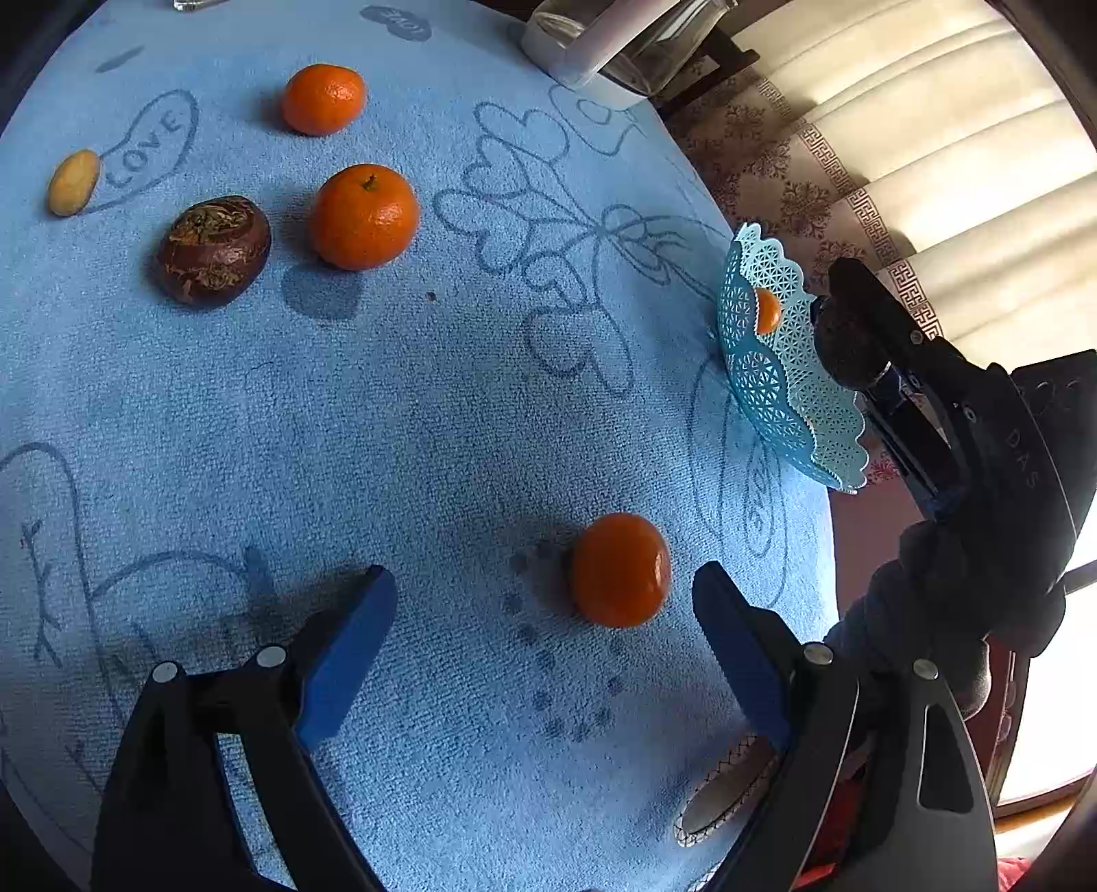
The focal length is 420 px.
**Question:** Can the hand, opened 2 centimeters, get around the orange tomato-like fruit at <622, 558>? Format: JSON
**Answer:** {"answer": false}

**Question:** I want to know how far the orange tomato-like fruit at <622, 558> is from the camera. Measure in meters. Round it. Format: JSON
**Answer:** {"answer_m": 0.13}

